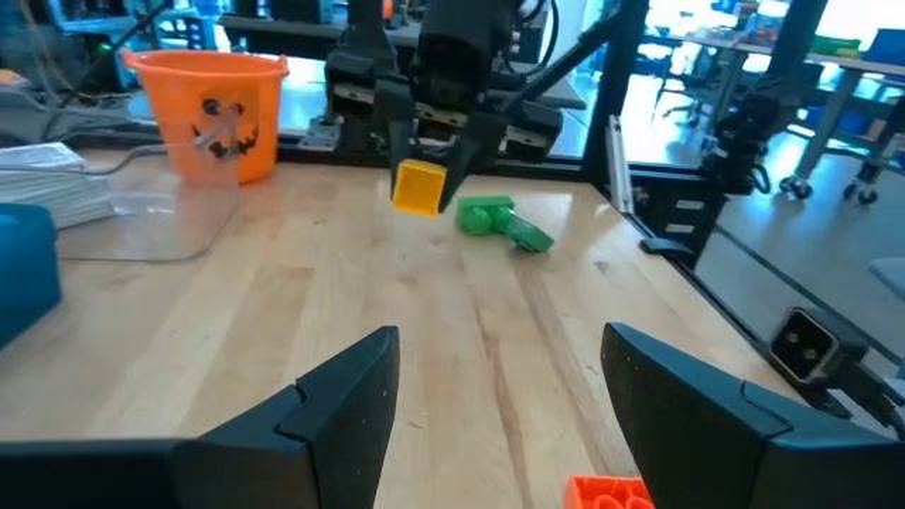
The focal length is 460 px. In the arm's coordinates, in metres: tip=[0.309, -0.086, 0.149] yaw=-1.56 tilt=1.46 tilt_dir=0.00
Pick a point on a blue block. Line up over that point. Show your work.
Blue block: pixel (30, 273)
Spot straight below the gripper: below the image
Offset right in the image ≈ -0.276 m
Offset up in the image ≈ 0.168 m
Image right, in the arm's axes = (cos(yaw), sin(yaw)) = (cos(-1.56), sin(-1.56)) = (0.011, -1.000)
Image up, in the arm's axes = (-sin(yaw), cos(yaw)) = (1.000, 0.011)
Move = offset right * image right + offset up * image up = -0.276 * (0.011, -1.000) + 0.168 * (1.000, 0.011) = (0.165, 0.278) m
Target = tip + move = (0.309, -0.086) + (0.165, 0.278) = (0.474, 0.192) m
Length of the move = sqrt(0.165^2 + 0.278^2) = 0.323 m
Lined up before moving (within 0.02 m)? 0.323 >= 0.02, so no
